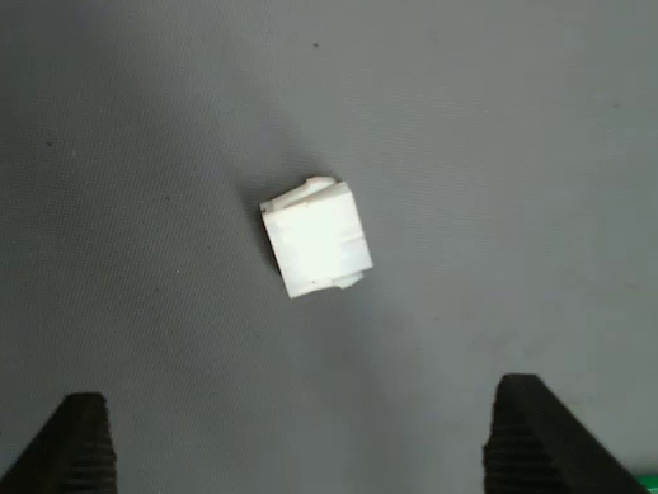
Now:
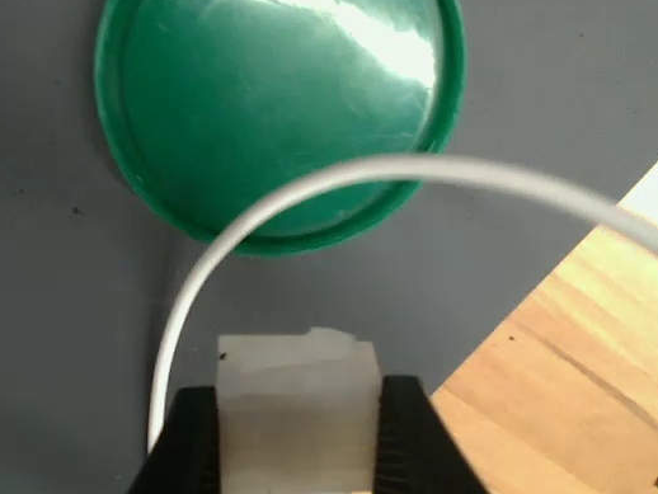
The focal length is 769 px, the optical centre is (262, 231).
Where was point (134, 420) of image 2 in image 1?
out of view
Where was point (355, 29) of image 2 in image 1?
out of view
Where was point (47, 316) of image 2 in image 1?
out of view
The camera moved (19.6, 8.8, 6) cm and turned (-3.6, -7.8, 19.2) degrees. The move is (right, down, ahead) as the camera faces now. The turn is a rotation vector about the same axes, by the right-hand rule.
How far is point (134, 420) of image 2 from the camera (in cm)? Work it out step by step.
Match in image 1: out of view, so can't triangulate
Depth ≈ 20.5 cm
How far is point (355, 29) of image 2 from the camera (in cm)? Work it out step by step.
Match in image 1: out of view, so can't triangulate
Depth ≈ 17.5 cm
